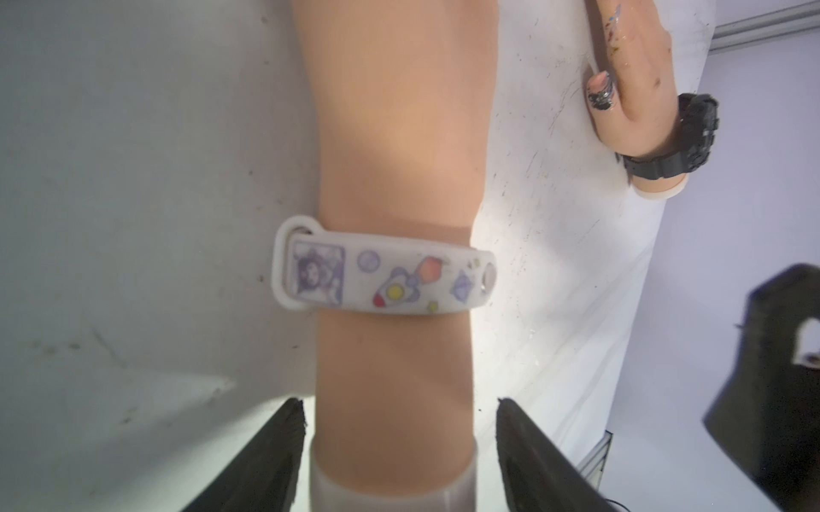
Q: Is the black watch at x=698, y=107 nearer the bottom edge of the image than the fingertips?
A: No.
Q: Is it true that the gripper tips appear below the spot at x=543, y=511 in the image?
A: No.
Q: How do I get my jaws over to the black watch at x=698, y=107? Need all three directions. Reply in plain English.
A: Your fingertips get to the black watch at x=698, y=107 if you move the hand 9.7 inches to the right, 3.2 inches up and 7.9 inches forward.
